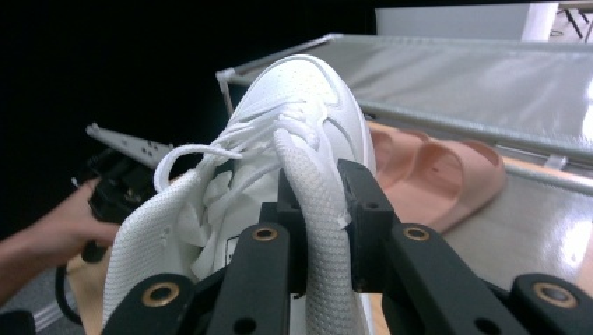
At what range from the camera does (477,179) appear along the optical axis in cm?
38.4

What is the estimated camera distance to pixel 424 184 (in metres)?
0.418

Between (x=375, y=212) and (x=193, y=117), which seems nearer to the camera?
(x=375, y=212)

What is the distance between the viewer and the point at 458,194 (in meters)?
0.375

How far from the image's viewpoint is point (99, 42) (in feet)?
3.137

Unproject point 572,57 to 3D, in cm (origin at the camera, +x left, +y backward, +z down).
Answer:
(-30.5, -33.3, -12.0)

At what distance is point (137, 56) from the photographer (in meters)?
1.043

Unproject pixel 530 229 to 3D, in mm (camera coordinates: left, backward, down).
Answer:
(-286, -368, 77)

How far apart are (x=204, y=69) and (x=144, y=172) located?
39.17 inches

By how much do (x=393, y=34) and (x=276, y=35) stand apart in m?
0.758

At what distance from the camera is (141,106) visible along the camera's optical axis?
1.107m

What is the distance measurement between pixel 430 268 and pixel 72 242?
37.6 cm

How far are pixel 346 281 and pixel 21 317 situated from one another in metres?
0.499

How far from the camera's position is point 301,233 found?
0.081 metres

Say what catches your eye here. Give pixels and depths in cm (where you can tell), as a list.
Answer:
- shoe [301,105]
- rack [474,77]: 33.2 cm

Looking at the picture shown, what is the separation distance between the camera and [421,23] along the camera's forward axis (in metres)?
1.622

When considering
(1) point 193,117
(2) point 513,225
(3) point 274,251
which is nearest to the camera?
(3) point 274,251

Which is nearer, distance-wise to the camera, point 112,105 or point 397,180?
point 397,180
